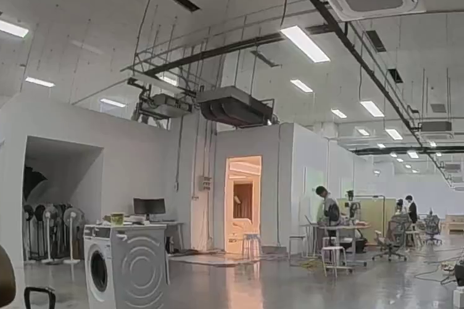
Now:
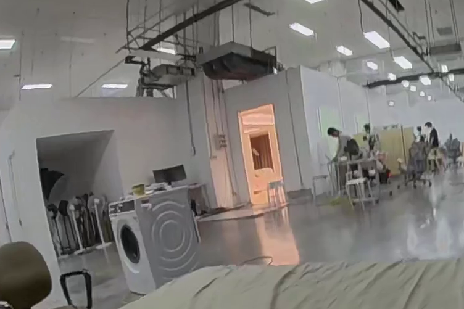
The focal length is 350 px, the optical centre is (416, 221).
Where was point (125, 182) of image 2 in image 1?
[104, 203]
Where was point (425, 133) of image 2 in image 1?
[405, 206]
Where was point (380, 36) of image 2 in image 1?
[375, 105]
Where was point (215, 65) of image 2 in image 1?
[212, 106]
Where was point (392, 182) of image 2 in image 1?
[367, 253]
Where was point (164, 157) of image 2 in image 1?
[147, 187]
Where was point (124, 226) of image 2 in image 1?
[96, 251]
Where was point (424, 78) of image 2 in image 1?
[412, 151]
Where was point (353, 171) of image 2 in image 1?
[330, 236]
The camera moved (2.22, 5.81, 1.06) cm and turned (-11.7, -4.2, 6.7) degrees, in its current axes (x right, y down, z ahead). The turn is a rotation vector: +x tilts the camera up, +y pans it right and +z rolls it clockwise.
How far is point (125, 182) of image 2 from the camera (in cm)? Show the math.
In image 1: (104, 203)
Lens distortion: too large to triangulate
Depth by eye ≈ 557.9 cm
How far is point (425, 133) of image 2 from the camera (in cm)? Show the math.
In image 1: (405, 206)
Lens distortion: small
Without the rotation = (405, 206) rotated by (11.7, 4.2, -6.7) degrees = (425, 133)
Parallax in x = 425 − 425 = 0 px, too small to triangulate
Depth by eye ≈ 733.7 cm
